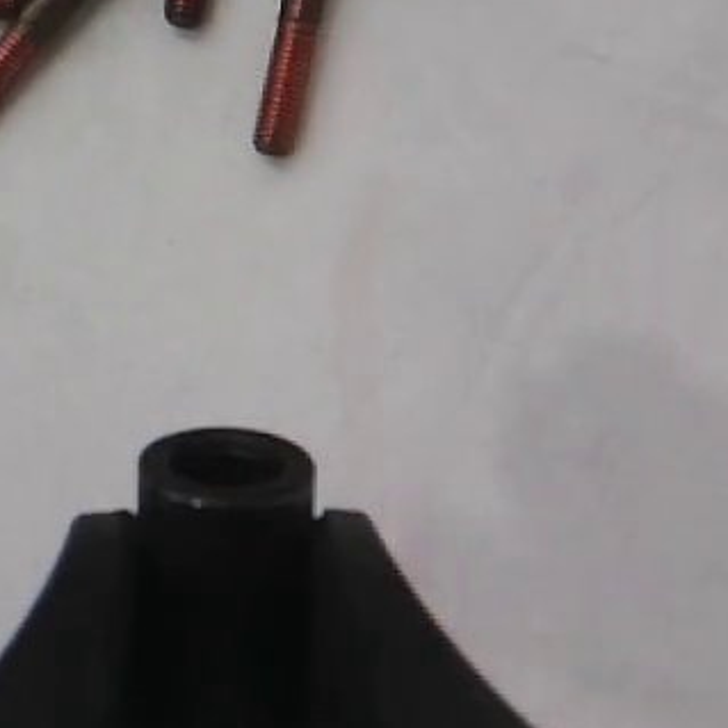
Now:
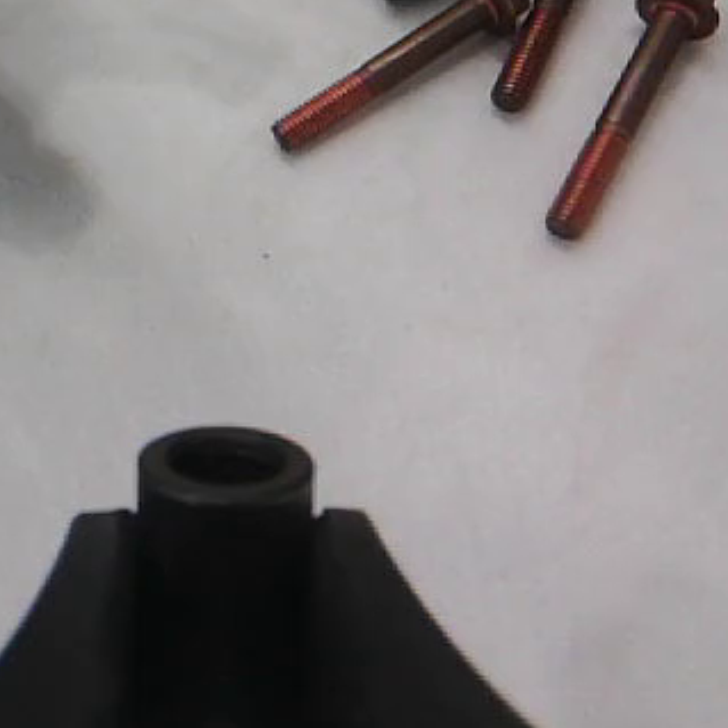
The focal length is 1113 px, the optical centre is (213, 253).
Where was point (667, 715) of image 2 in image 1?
[479, 620]
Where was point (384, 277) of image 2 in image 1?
[105, 248]
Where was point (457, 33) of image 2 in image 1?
out of view
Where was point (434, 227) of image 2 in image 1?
[143, 177]
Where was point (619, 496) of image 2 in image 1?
[388, 413]
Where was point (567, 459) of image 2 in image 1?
[330, 391]
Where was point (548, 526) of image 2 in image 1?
[328, 465]
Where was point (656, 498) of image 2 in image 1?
[423, 405]
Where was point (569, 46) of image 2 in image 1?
out of view
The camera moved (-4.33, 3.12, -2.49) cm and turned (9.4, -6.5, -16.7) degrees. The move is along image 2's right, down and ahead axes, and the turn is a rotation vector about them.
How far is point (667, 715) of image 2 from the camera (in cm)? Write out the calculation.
Same point in image 1: (479, 620)
Lens distortion: small
Without the rotation = (479, 620) rotated by (-9.4, 6.5, 16.7) degrees = (482, 938)
Parallax in y = 938 - 715 = 223 px
Pixels from centre = 938 - 253 = 685 px
Depth = (focal length * move down - pixels from centre * move ahead) / parallax = (1113 * 3.12 - 685 * (-2.49)) / 223 = (3472.56 - (-1705.65)) / 223 = 5178.21 / 223 = 23.2 cm
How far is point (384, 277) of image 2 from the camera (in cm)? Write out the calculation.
Same point in image 1: (105, 248)
Lens distortion: small
Without the rotation = (105, 248) rotated by (-9.4, 6.5, 16.7) degrees = (209, 416)
Parallax in x = 209 - 384 = -175 px
Pixels from centre = 209 - 213 = -4 px
Depth = (focal length * move right - pixels from centre * move ahead) / parallax = (1113 * (-4.33) - (-4) * (-2.49)) / (-175) = (-4819.29 - 9.96) / (-175) = -4829.25 / (-175) = 27.6 cm
